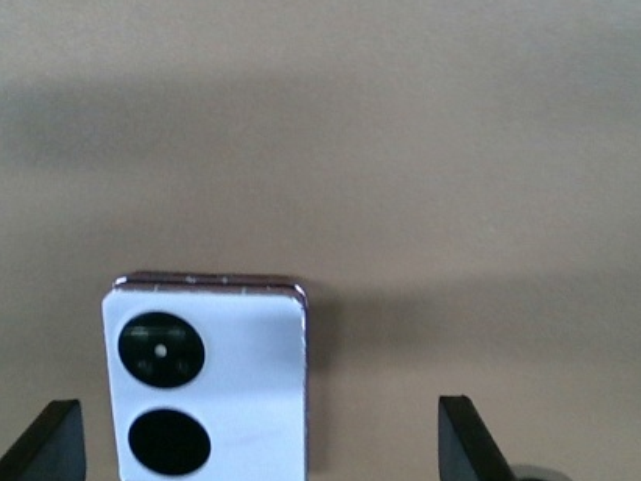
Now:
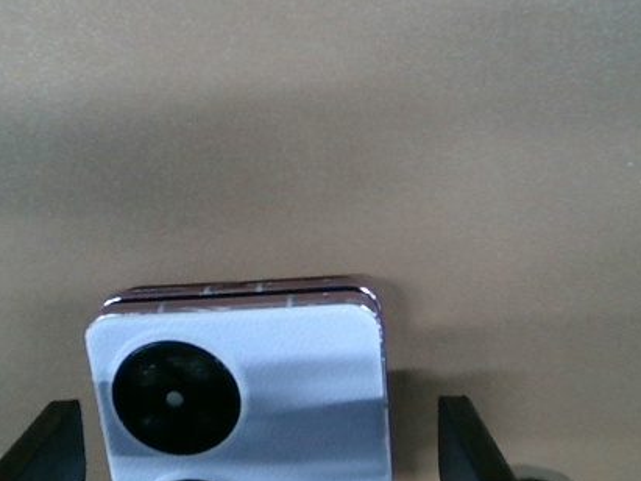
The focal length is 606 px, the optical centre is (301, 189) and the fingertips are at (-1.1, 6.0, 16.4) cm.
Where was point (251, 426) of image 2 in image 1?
[210, 376]
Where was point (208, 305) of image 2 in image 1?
[188, 289]
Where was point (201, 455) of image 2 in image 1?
[176, 389]
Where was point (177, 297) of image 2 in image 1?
[167, 281]
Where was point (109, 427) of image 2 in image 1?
[113, 366]
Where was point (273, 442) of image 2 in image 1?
[225, 390]
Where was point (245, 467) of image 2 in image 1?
[205, 404]
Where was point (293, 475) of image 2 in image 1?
[237, 413]
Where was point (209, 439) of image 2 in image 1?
[182, 379]
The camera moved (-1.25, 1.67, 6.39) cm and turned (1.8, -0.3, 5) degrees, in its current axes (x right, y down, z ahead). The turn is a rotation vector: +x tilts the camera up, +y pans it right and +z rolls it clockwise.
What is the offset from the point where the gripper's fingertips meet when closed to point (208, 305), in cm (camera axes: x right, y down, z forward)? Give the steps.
Match in image 1: (188, 289)
Lens distortion: small
With the camera's turn undone = (188, 289) rotated by (-1.8, 0.3, -5) degrees = (201, 318)
Disparity in y = 318 − 305 = 13 px
Pixels from centre = 318 − 189 = 129 px
Depth = (focal length × move down − pixels from centre × move ahead) / disparity = (606 × 1.67 − 129 × 6.39) / 13 = (1012.02 − 824.31) / 13 = 187.71 / 13 = 14.4 cm
Right of the camera = (x − centre x) × depth / focal length = (208 − 301) × 14.4 / 606 = -2.2 cm
Down from the camera = (y − centre y) × depth / focal length = (305 − 189) × 14.4 / 606 = 2.8 cm
From the fingertips = (right, down, depth) − fingertips = (-2.2, 2.8, 14.4) − (-1.1, 6.0, 16.4) = (-1.1, -3.2, -2.0) cm
If I closed now, would that point be between the fingertips? no
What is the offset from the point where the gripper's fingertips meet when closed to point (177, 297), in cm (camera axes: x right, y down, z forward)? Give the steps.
Match in image 1: (167, 281)
Lens distortion: small
With the camera's turn undone = (167, 281) rotated by (-1.8, 0.3, -5) degrees = (179, 312)
Disparity in y = 312 − 297 = 15 px
Pixels from centre = 312 − 189 = 123 px
Depth = (focal length × move down − pixels from centre × move ahead) / disparity = (606 × 1.67 − 123 × 6.39) / 15 = (1012.02 − 785.97) / 15 = 226.05 / 15 = 15.1 cm
Right of the camera = (x − centre x) × depth / focal length = (177 − 301) × 15.1 / 606 = -3.1 cm
Down from the camera = (y − centre y) × depth / focal length = (297 − 189) × 15.1 / 606 = 2.7 cm
From the fingertips = (right, down, depth) − fingertips = (-3.1, 2.7, 15.1) − (-1.1, 6.0, 16.4) = (-2.0, -3.3, -1.3) cm
If I closed now, would that point be between the fingertips? no
